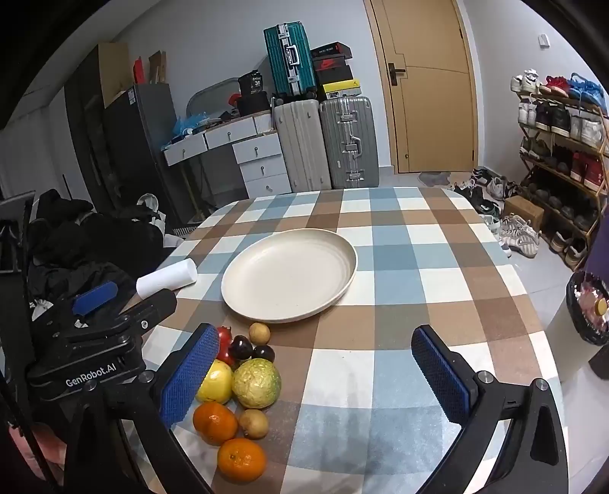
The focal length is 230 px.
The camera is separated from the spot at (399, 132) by 176.7 cm.
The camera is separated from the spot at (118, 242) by 55.1 cm.
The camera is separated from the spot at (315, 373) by 22.0 cm.
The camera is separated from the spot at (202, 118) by 161.5 cm.
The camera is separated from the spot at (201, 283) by 37.8 cm.
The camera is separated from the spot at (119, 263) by 51.8 cm.
